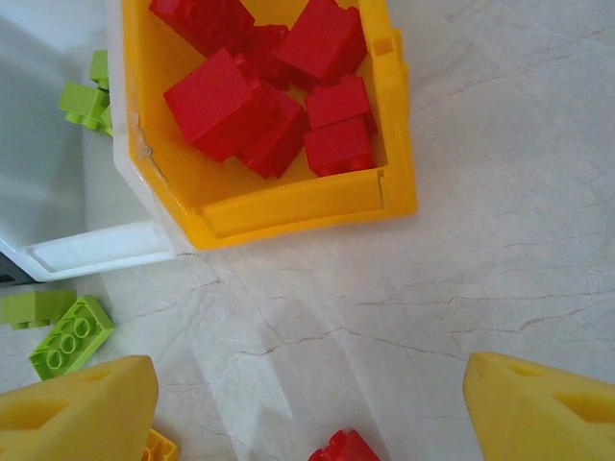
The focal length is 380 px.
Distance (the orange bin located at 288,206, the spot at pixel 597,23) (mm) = 181
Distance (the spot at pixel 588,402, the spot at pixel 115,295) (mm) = 268
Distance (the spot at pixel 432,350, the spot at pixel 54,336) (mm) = 250
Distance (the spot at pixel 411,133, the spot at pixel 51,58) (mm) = 259
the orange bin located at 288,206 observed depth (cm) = 19
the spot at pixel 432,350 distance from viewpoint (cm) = 20
